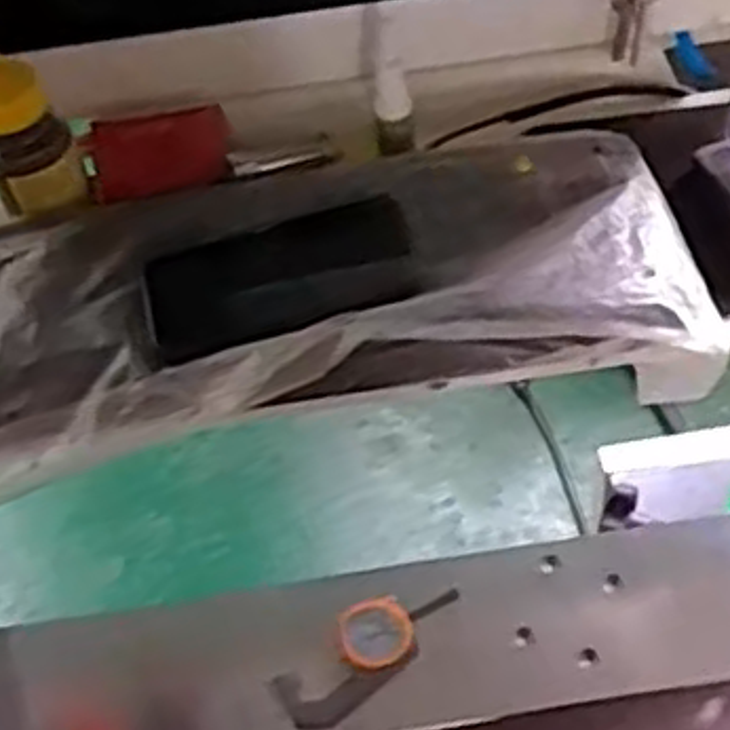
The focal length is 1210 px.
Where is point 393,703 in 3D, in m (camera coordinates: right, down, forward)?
(0.017, 0.197, 0.703)

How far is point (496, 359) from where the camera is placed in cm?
66.2

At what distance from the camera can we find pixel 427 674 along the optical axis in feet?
2.33

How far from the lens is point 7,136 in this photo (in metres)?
0.72

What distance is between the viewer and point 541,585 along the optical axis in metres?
0.74

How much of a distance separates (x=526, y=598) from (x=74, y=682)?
0.28 metres

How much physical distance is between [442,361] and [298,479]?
126.5 cm

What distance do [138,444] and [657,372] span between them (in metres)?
0.29

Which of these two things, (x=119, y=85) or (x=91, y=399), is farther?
(x=119, y=85)

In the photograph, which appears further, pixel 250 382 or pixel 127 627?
pixel 127 627

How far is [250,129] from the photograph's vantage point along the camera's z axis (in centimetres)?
82.3

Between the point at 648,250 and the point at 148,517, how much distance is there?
1.32m

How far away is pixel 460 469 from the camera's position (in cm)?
192.4

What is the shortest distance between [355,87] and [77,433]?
0.996 ft

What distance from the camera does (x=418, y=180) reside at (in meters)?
0.73

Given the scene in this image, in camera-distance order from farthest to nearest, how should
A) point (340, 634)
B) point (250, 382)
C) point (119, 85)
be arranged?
point (119, 85), point (340, 634), point (250, 382)

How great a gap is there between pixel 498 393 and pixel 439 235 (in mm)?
1246

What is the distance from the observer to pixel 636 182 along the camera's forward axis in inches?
27.85

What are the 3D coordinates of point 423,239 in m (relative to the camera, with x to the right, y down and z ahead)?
(0.035, -0.075, 0.723)

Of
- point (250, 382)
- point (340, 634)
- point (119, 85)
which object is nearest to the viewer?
point (250, 382)

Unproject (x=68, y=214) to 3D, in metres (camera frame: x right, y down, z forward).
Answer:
(-0.181, -0.092, 0.747)

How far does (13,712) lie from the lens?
0.74 m
